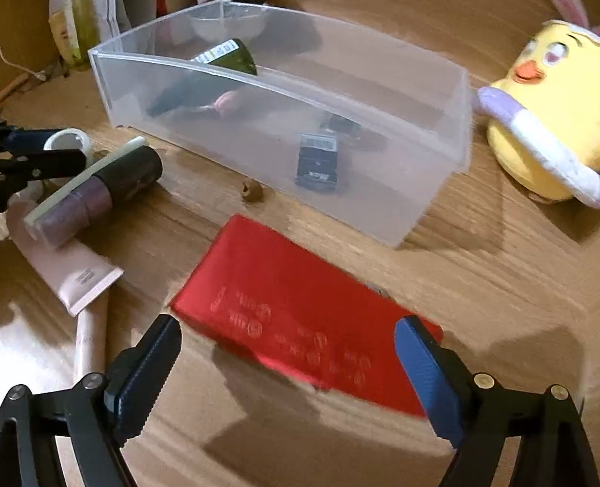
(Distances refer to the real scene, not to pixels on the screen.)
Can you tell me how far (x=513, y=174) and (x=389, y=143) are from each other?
0.178 metres

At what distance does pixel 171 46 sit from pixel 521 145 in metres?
0.309

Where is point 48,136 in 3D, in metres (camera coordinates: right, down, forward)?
(-0.184, -0.079, 0.150)

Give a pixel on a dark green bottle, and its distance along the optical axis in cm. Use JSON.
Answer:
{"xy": [228, 56], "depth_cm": 19.0}

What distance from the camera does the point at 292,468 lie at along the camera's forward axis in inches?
3.97

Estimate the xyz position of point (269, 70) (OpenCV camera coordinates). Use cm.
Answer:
(-3.0, -18.2, 27.5)

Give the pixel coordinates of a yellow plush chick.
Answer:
[567,122]

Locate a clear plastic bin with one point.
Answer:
(431, 190)

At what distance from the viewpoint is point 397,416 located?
0.118m

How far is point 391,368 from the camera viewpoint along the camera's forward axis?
0.404 ft

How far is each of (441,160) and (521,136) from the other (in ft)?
0.390

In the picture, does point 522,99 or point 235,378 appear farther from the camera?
point 522,99

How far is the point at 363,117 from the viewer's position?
114 millimetres

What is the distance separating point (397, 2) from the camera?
245 millimetres

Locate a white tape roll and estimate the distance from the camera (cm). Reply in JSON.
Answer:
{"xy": [66, 139], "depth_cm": 15.6}

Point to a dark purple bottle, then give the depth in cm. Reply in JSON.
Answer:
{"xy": [97, 190], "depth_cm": 13.1}

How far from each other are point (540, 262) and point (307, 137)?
0.669 ft

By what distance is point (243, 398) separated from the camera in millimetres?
117

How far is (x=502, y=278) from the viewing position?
0.549 feet

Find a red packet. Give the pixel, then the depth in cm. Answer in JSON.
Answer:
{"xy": [301, 311], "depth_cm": 12.4}

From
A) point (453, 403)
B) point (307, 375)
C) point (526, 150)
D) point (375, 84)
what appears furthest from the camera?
point (375, 84)

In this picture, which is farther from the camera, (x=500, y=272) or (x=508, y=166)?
(x=508, y=166)

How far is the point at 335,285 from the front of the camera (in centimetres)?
13.7
